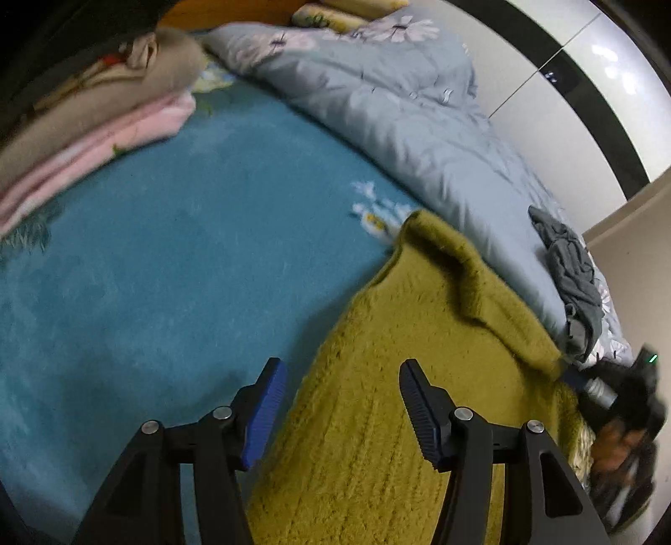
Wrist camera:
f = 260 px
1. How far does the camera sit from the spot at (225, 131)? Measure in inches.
approximately 9.3 inches
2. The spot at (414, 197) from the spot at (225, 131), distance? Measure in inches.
approximately 10.0 inches
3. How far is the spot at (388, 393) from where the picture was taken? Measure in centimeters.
approximately 16.3 centimeters
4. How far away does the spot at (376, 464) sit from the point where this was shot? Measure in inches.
approximately 5.3 inches
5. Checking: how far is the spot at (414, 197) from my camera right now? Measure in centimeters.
approximately 31.7 centimeters
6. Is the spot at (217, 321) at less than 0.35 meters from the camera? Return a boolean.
true
